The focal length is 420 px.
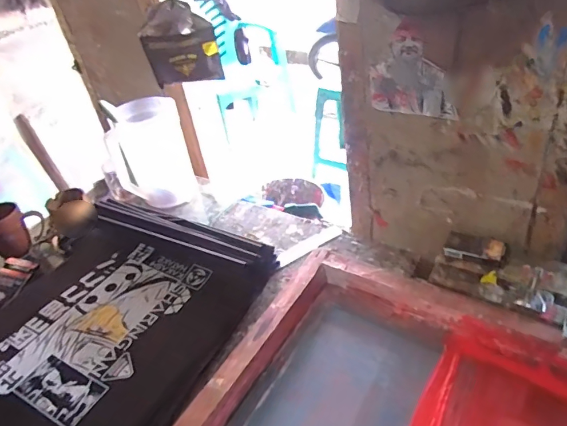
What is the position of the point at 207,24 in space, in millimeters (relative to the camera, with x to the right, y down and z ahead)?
(-149, -374, 829)

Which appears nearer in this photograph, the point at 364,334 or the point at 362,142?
the point at 364,334

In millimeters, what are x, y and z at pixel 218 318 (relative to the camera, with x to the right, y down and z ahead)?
(-99, 162, 685)

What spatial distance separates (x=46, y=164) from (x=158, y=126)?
1.174m

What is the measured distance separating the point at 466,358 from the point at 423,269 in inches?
6.88

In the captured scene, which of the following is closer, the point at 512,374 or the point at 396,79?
the point at 512,374

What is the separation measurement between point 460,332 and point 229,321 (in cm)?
34.9

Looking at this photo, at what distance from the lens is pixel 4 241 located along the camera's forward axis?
91.6 cm

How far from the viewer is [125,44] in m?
1.154

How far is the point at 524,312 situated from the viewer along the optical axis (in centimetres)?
57.9

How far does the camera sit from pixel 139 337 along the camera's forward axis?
674 mm

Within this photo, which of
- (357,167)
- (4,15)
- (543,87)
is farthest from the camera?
(4,15)

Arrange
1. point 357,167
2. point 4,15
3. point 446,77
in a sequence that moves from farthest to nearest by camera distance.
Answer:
point 4,15, point 357,167, point 446,77

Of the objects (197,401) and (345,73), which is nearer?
(197,401)

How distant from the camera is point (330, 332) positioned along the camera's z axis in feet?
2.068

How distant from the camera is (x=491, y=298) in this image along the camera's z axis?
60.6 centimetres

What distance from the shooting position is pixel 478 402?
538 millimetres

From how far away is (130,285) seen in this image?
0.761 metres

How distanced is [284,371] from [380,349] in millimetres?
138

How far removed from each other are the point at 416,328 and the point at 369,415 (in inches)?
5.60

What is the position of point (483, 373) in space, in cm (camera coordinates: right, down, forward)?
(26.8, 21.3, 56.3)

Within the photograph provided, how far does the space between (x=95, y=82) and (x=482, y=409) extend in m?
1.145

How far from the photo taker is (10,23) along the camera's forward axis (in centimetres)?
202.0
